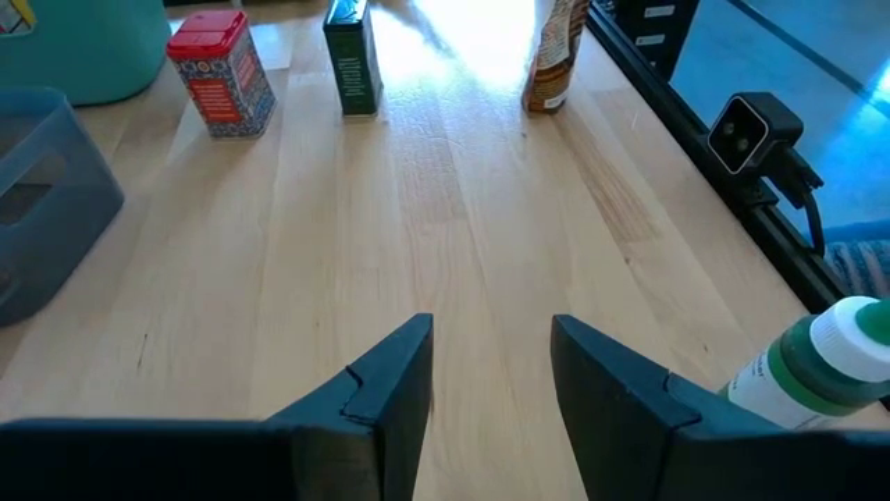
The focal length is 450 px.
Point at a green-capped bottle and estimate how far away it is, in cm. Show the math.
Position in the image: (816, 376)
Edges: (795, 325), (837, 417)
Apparent size = √((837 − 795)² + (417 − 325)²) = 101 px
True size ≈ 3.7 cm
Distance from the camera = focal length × true size / apparent size = 450 × 3.7 / 101 = 16.5 cm
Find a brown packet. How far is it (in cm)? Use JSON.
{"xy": [551, 68], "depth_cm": 36.7}
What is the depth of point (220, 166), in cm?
36.7
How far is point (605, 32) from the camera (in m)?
0.49
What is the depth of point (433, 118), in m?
0.40
